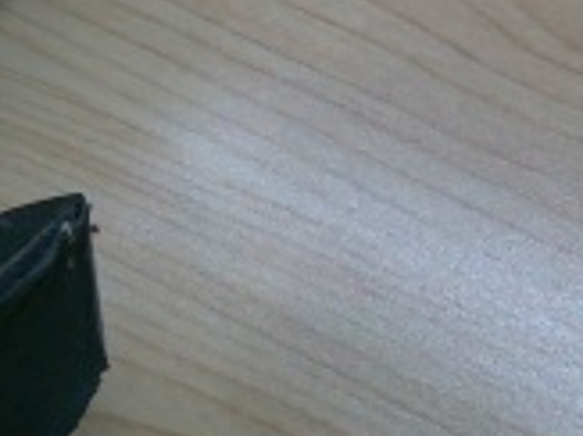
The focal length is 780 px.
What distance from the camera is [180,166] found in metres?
0.137

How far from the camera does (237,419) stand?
0.116 meters

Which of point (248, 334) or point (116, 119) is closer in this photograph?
point (248, 334)

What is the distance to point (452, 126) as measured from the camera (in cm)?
12.8

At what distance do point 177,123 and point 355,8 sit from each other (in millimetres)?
39

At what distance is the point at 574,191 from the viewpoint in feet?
0.388

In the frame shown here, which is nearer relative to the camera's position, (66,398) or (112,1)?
(66,398)

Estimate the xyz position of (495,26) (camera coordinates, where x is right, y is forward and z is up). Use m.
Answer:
(0.037, 0.135, 0.034)

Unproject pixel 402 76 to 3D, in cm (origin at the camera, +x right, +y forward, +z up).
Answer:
(2.0, 13.4, 2.5)

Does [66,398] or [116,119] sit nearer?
[66,398]

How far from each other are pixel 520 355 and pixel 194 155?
0.210 ft

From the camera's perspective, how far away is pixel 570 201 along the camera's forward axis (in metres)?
0.118

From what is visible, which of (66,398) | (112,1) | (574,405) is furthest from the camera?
(112,1)

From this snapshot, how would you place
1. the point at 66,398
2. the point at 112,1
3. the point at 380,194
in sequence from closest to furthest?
the point at 66,398 < the point at 380,194 < the point at 112,1

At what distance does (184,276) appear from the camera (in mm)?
128

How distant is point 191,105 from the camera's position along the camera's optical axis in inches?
5.58

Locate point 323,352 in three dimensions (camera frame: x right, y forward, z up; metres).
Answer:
(0.005, 0.117, -0.020)

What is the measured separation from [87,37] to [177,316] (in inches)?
2.41

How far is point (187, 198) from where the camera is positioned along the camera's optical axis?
0.134m

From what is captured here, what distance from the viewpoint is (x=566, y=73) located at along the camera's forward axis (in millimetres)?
127

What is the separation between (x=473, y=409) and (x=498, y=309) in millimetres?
15

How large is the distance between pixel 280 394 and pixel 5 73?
0.275 feet

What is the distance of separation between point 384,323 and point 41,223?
55mm
